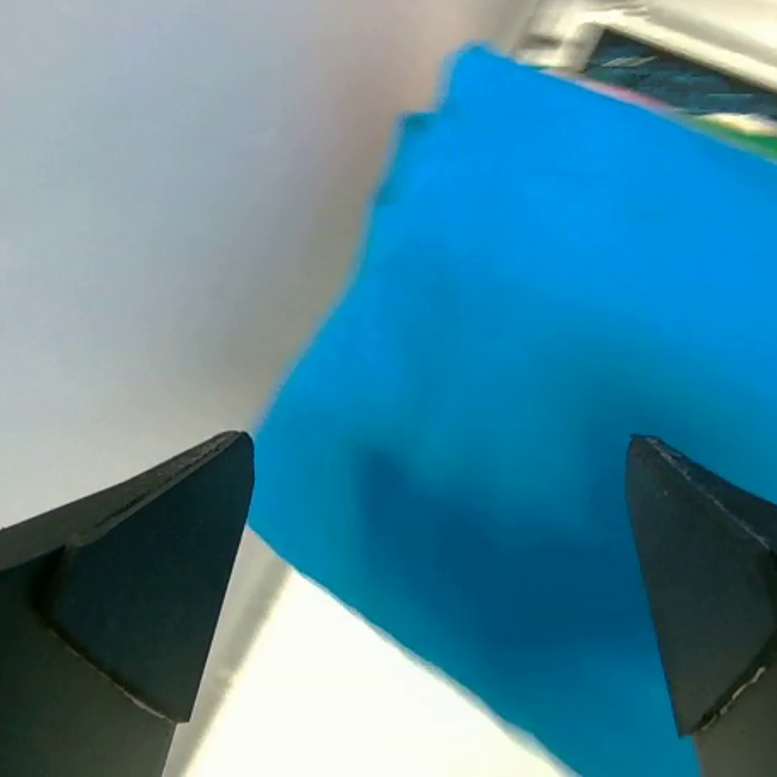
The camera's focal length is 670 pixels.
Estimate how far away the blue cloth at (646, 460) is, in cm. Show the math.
Actual size ≈ 20.3 cm
Edge pixels: (542, 742), (758, 159)
Size in the image = √((758 − 542)² + (742 − 159)²) = 622 px
Distance from the camera = focal length × actual size ÷ size in the image = 670 × 20.3 ÷ 622 = 21.9 cm
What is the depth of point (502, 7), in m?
0.323
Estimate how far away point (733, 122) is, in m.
0.302
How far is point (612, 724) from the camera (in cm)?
21.4
